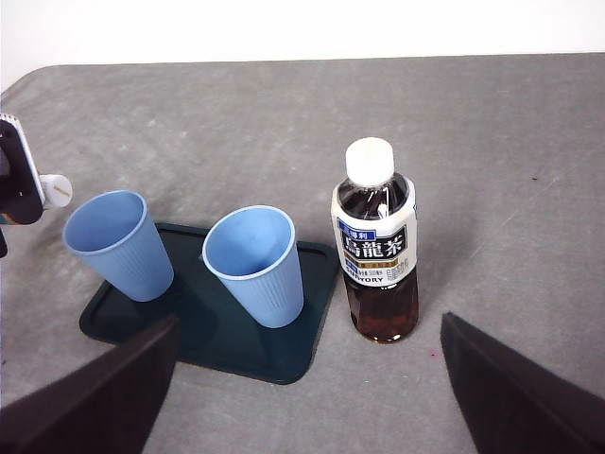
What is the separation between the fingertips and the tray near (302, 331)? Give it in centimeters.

Roughly 30.4 cm

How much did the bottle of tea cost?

I can't tell the bottle's price from this photo.

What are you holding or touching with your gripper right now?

Nothing

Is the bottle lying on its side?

No, the bottle is standing upright.

